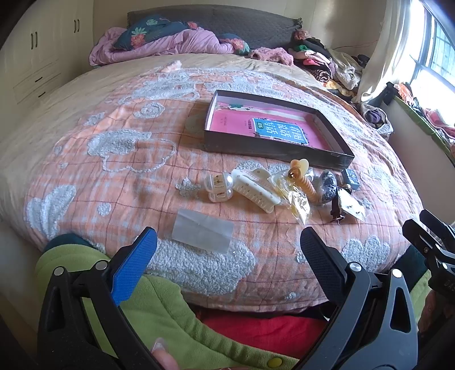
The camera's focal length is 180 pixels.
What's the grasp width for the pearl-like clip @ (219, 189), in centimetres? 3.3 centimetres
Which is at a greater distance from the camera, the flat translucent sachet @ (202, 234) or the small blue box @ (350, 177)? the small blue box
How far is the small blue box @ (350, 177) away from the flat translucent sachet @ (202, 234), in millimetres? 292 millimetres
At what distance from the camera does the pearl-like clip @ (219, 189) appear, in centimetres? 22.1 centimetres
